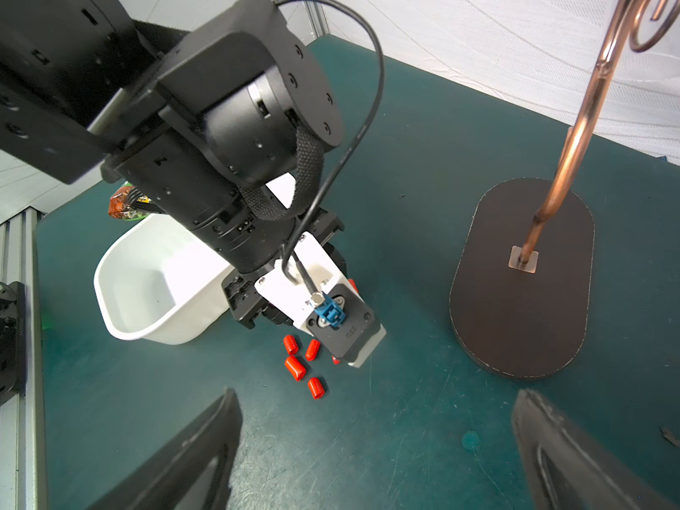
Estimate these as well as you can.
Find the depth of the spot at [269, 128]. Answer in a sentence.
The camera is 15 centimeters from the spot at [269, 128].
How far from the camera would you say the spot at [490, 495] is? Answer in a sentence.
It's roughly 22 centimeters from the lens.
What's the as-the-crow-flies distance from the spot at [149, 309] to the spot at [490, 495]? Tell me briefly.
Roughly 43 centimeters in a straight line.
